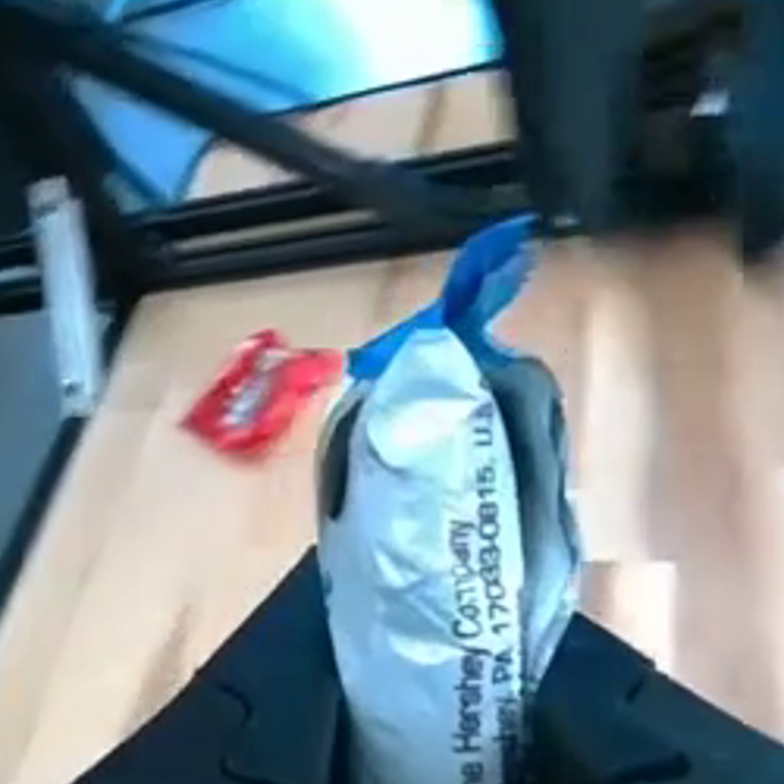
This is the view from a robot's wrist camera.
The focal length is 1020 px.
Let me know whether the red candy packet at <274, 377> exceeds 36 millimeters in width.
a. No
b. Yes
b
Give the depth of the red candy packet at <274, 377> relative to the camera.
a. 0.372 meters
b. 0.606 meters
b
